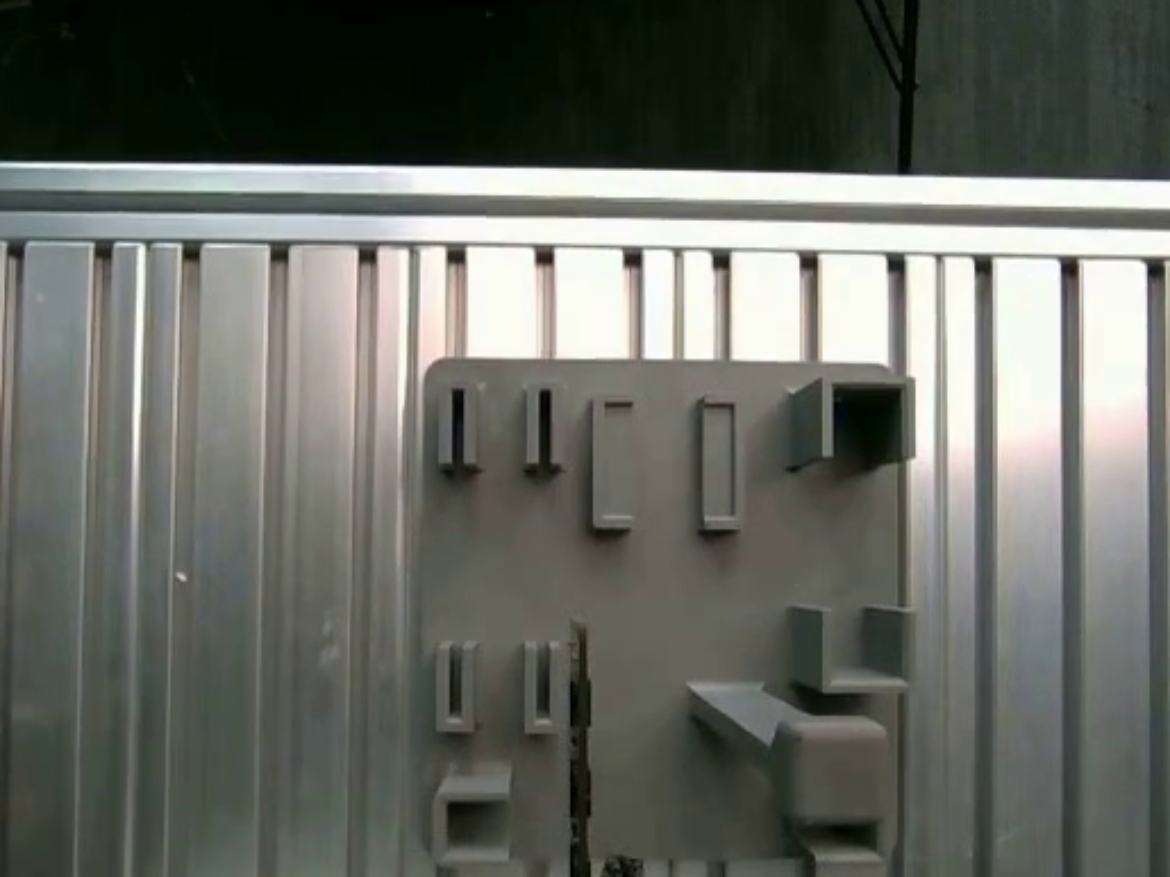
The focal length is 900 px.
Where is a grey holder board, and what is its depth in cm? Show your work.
Position in the image: (666, 525)
Edge pixels: (658, 857), (664, 361)
Apparent size = sqrt((664 - 658)^2 + (857 - 361)^2) = 496 px
Physical size: about 21.5 cm
Depth = focal length * physical size / apparent size = 900 * 21.5 / 496 = 39.0 cm
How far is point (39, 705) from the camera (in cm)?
39.4
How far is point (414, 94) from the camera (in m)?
1.23
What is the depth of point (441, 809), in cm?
35.3
